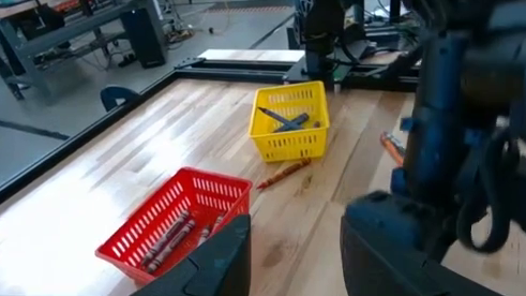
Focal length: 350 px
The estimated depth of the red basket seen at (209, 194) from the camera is 17.7 inches.
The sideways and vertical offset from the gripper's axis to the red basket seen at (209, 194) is 3.4 inches to the left and 4.9 inches down.
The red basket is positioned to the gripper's left.
